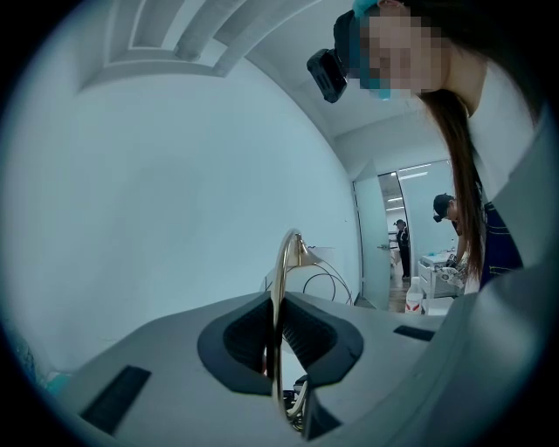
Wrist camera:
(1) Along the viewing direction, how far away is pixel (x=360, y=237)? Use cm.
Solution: 222.9 centimetres.
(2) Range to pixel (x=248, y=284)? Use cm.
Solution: 46.4 centimetres.
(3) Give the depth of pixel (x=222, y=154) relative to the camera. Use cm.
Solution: 43.9 centimetres.
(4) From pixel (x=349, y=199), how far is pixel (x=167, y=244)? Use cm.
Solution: 236.2 centimetres.
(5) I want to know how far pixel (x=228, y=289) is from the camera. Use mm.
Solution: 402 millimetres.
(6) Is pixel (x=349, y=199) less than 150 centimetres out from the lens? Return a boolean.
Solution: False
